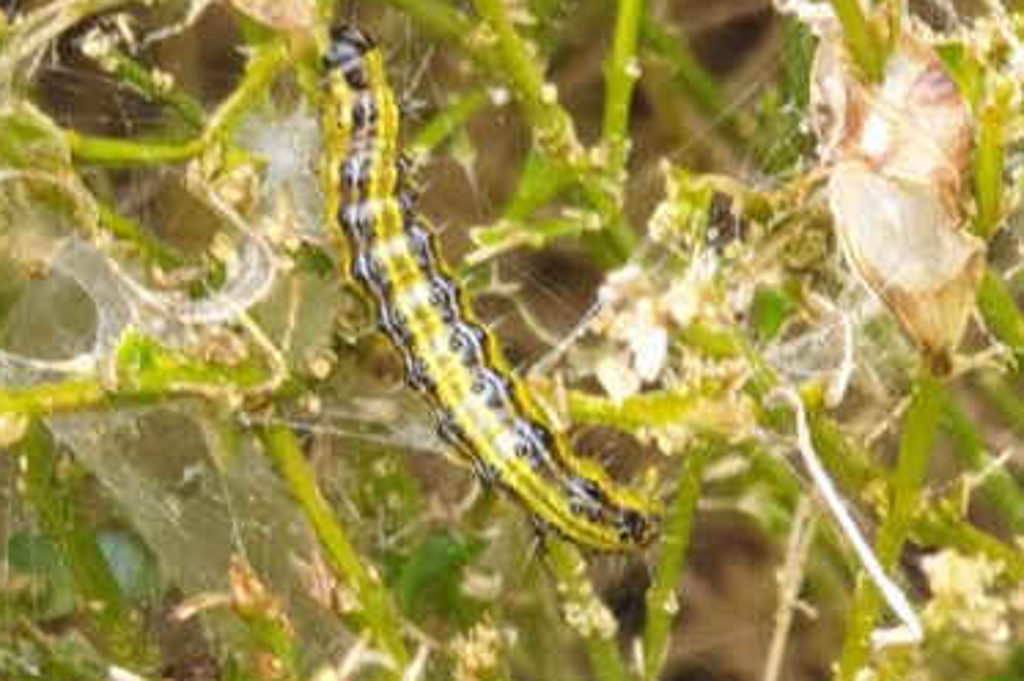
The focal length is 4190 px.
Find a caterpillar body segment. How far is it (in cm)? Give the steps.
Location: (451, 319)
Opposite edges: (322, 61), (597, 550)
Apparent size = √((597 − 322)² + (550 − 61)²) = 561 px
True size ≈ 3.7 cm
Distance from the camera = focal length × true size ÷ apparent size = 4190 × 3.7 ÷ 561 = 27.6 cm
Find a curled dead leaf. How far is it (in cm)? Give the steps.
Location: (901, 185)
Opposite edges: (835, 34), (943, 366)
Apparent size = √((943 − 835)² + (366 − 34)²) = 349 px
True size ≈ 2.0 cm
Distance from the camera = focal length × true size ÷ apparent size = 4190 × 2.0 ÷ 349 = 24.0 cm
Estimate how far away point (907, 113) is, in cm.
23.4
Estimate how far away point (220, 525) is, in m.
0.294
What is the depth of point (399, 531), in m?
0.312
